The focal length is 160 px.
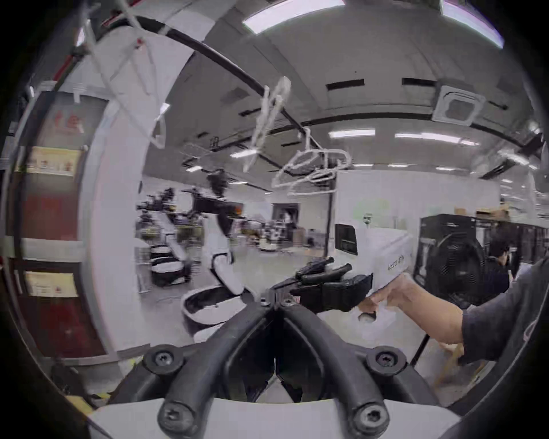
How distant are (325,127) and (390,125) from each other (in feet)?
5.977

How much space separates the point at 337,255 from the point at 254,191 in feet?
21.316

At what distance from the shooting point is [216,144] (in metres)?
5.199

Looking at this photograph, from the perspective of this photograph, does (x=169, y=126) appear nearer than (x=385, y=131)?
No

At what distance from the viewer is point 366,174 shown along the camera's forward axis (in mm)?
4106

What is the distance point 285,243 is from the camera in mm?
6147

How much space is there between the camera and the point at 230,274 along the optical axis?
55.92 inches

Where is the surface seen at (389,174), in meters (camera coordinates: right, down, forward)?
(3.225, -1.292, 3.718)

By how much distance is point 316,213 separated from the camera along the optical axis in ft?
20.968

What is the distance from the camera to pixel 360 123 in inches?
131.65

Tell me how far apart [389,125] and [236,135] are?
4642mm

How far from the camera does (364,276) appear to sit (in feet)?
0.530

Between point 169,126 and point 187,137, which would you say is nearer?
point 169,126

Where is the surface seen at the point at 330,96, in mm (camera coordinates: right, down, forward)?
(1389, -3098, 3152)

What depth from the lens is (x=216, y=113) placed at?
12.948ft

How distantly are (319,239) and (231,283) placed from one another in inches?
201.53

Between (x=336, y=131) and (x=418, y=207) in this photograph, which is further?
(x=336, y=131)

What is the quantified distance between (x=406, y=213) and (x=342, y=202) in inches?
70.12

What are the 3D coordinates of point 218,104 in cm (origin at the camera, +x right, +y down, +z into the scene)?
(-156.7, -322.3, 362.7)

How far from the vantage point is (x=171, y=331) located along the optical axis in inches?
44.62

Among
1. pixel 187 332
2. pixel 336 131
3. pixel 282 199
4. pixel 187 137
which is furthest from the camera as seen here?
pixel 282 199

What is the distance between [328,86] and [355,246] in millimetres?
4331

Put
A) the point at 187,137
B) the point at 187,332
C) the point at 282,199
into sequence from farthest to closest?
1. the point at 282,199
2. the point at 187,137
3. the point at 187,332
